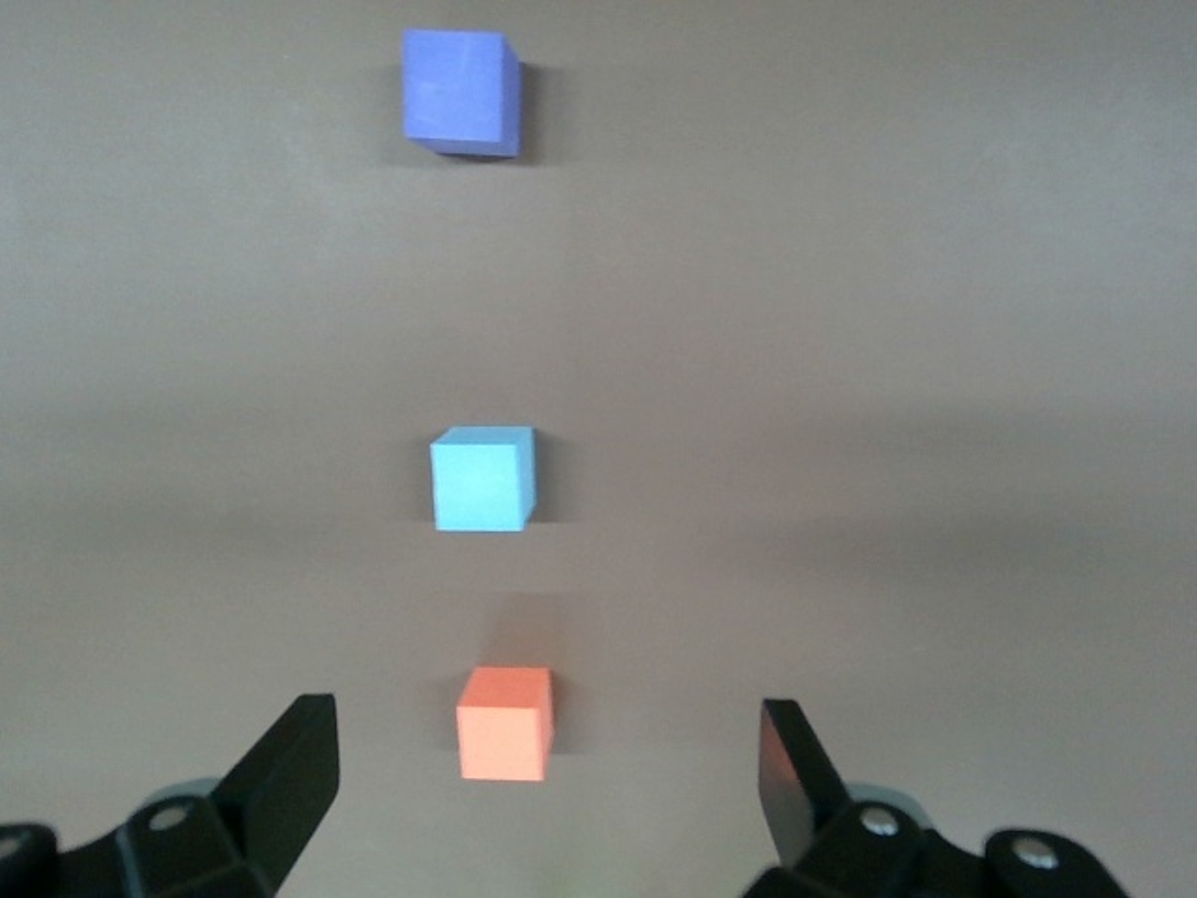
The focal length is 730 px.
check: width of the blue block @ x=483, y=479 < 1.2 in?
No
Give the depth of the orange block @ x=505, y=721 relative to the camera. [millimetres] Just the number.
536
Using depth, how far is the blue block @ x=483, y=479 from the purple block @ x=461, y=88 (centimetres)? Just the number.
24.0
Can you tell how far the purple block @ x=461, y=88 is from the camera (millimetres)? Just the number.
426
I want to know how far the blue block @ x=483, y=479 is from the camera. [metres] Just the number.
0.483
